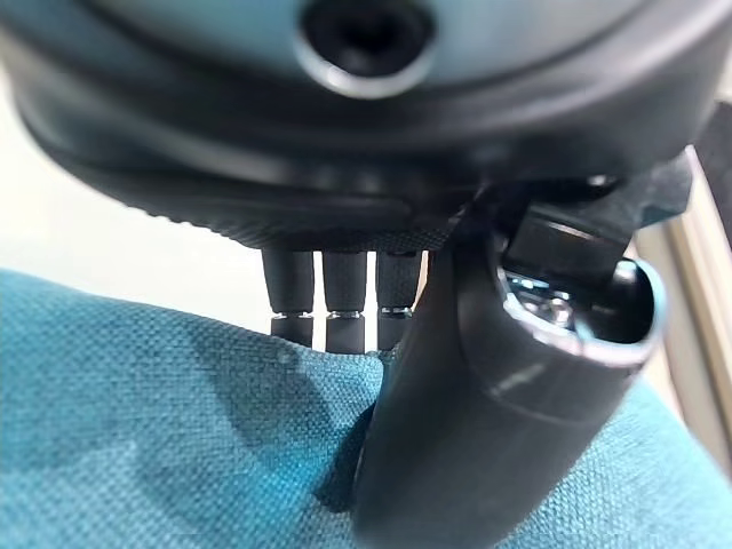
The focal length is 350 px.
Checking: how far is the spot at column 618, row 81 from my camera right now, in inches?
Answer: 1.8 inches
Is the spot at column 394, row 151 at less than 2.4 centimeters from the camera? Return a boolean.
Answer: false
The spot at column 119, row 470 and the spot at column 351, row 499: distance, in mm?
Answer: 51 millimeters
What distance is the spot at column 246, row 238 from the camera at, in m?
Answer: 0.079 meters
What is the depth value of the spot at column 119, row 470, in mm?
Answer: 72 millimeters
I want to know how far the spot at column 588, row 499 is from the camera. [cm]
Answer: 8.6 centimeters
